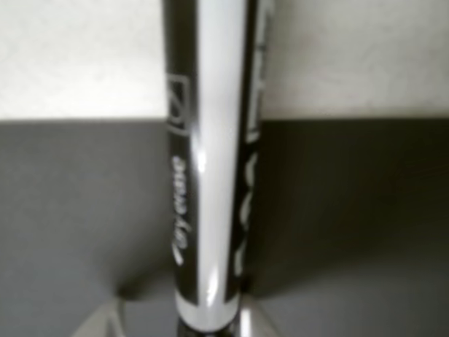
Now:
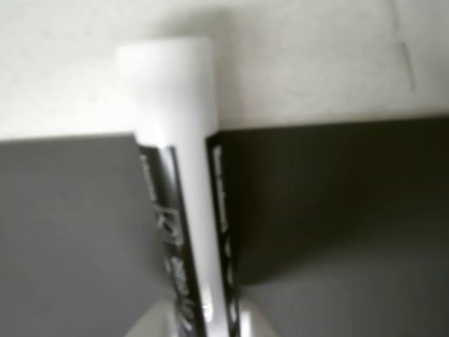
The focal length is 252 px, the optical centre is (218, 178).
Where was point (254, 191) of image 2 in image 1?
[276, 189]
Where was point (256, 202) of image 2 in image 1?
[277, 201]
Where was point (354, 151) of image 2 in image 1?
[392, 151]
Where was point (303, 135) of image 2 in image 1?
[338, 130]
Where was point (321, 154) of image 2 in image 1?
[354, 152]
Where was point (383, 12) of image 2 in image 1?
out of view
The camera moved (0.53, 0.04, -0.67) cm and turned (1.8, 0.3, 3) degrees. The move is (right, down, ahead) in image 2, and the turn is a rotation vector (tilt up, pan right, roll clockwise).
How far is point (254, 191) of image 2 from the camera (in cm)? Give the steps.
Same point in image 1: (276, 189)
Lens distortion: small
Corrected for the turn = (276, 189) rotated by (-1.8, -0.3, -3) degrees = (275, 194)
Shift in x = 275 - 254 = 21 px
Pixels from centre = 275 - 218 = 57 px
Depth = (focal length * move right - pixels from centre * move ahead) / shift = (252 * 0.53 - 57 * (-0.67)) / 21 = (133.56 - (-38.19)) / 21 = 171.75 / 21 = 8.2 cm
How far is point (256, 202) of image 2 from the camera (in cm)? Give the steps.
Same point in image 1: (277, 201)
Lens distortion: small
Corrected for the turn = (277, 201) rotated by (-1.8, -0.3, -3) degrees = (277, 206)
Shift in x = 277 - 256 = 21 px
Pixels from centre = 277 - 218 = 59 px
Depth = (focal length * move right - pixels from centre * move ahead) / shift = (252 * 0.53 - 59 * (-0.67)) / 21 = (133.56 - (-39.53)) / 21 = 173.09 / 21 = 8.2 cm
